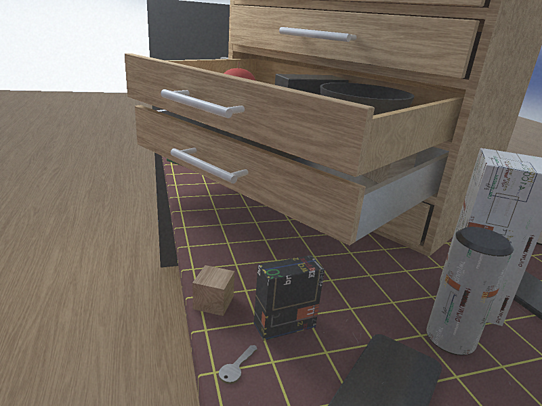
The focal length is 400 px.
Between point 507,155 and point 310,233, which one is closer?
point 507,155

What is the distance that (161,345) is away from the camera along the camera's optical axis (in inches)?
49.49

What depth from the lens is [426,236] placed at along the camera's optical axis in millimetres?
611

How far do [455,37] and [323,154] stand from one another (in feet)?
0.828

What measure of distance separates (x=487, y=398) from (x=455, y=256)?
13.8 centimetres

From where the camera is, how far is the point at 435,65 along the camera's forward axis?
0.527 meters

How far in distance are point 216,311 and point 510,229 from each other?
0.339 meters

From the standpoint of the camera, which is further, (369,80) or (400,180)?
(369,80)

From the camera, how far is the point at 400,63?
0.557 meters

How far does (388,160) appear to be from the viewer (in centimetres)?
44.0

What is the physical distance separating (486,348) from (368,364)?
0.149 m

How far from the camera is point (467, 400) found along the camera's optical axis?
0.381 m

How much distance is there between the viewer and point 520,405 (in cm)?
38.1

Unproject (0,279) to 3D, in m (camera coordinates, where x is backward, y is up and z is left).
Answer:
(-1.488, -0.286, 1.006)

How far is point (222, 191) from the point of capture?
2.578 feet

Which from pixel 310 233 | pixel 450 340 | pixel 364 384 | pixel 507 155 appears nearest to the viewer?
pixel 364 384

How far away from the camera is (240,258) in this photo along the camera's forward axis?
1.886ft

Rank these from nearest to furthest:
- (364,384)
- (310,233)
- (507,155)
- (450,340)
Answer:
(364,384), (450,340), (507,155), (310,233)

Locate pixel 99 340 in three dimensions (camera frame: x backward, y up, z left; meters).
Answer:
(-1.256, -0.432, 0.538)

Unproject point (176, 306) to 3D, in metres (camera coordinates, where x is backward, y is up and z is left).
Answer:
(-1.425, -0.370, 0.336)

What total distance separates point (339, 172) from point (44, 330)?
1141 mm

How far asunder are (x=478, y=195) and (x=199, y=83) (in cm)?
36.2
